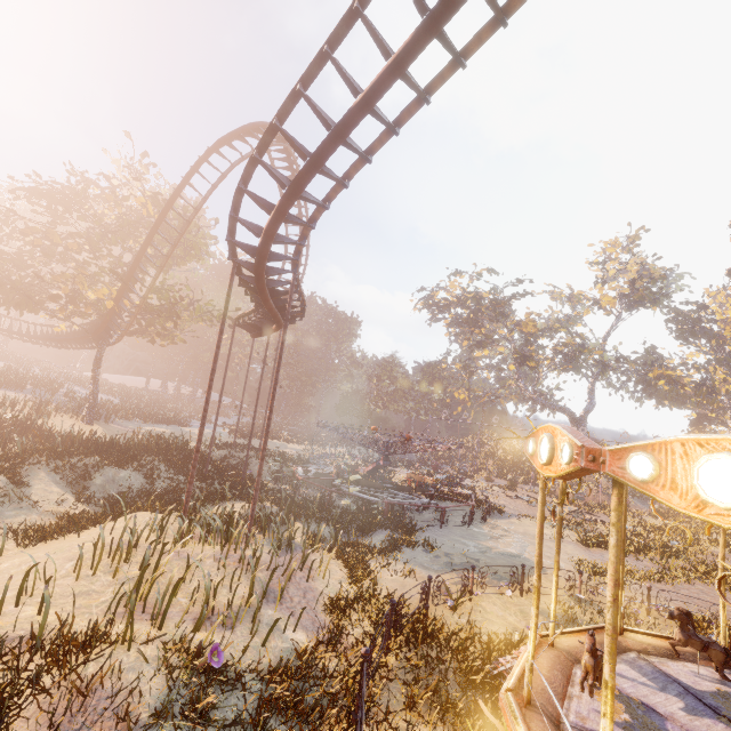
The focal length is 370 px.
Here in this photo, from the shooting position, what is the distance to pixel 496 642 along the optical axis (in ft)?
27.8

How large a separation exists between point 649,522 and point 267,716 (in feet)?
103

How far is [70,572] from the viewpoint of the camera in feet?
26.8

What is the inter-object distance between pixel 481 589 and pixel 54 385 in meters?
42.5

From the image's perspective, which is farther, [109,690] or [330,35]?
[330,35]

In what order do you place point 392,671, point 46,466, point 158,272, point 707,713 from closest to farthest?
point 707,713 < point 392,671 < point 46,466 < point 158,272

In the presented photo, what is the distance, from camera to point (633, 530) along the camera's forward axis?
22.8 meters

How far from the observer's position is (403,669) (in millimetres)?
7801

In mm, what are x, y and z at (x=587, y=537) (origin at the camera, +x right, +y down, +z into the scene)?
(11453, 8862, 18844)

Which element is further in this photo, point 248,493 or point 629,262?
point 629,262

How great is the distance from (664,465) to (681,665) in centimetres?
681

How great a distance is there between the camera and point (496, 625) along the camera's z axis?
973 cm

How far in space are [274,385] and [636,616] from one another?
13.3 m

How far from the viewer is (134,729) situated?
15.6 feet

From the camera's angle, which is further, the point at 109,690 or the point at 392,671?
the point at 392,671

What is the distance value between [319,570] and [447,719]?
5572 millimetres

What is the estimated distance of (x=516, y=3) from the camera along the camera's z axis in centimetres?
694

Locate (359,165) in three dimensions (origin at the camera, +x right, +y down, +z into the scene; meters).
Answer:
(-0.17, -5.27, 9.61)

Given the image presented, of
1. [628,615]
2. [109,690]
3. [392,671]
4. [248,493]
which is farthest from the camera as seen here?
[248,493]

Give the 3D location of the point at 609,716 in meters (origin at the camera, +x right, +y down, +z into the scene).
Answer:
(2.22, 3.19, 3.32)

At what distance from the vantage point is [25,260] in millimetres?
25859

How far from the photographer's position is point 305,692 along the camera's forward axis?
639 cm

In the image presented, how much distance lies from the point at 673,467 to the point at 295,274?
12047 mm
